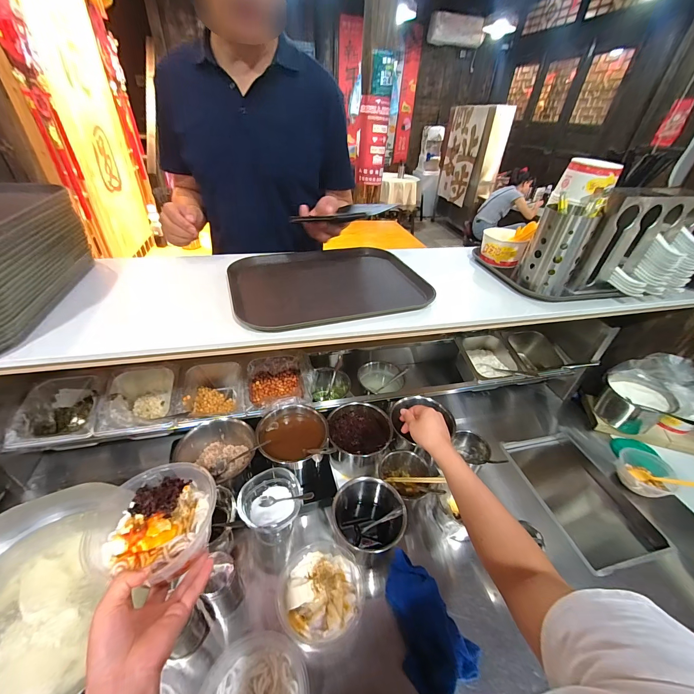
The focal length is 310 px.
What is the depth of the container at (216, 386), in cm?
80.0
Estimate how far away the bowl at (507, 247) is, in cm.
82.9
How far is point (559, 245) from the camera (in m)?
0.642
